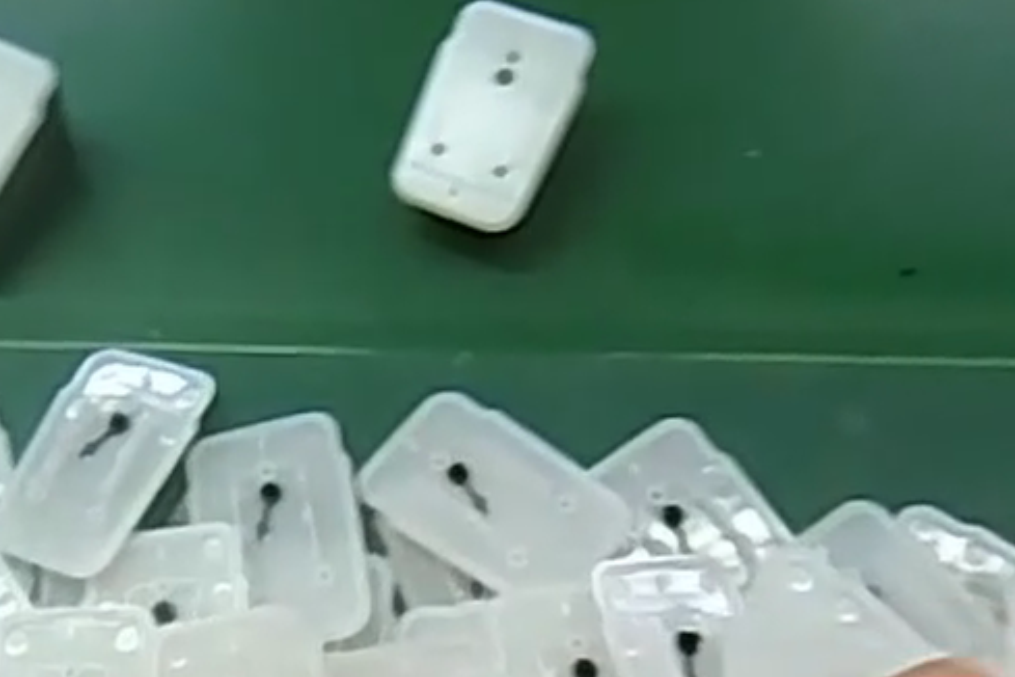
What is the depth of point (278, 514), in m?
0.412
